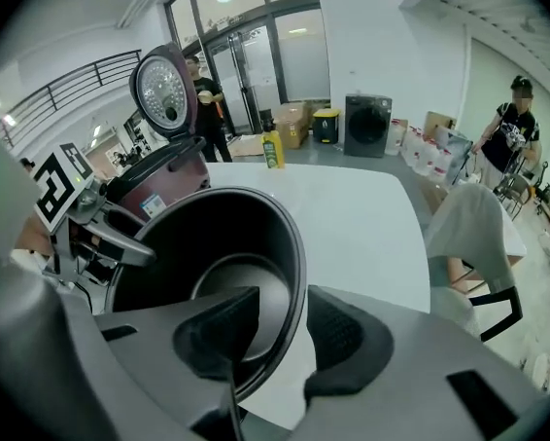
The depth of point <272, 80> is 2174mm.
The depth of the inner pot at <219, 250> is 214mm.
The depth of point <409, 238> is 229mm.
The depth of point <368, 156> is 1751mm.
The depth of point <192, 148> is 324mm.
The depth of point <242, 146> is 2897mm.
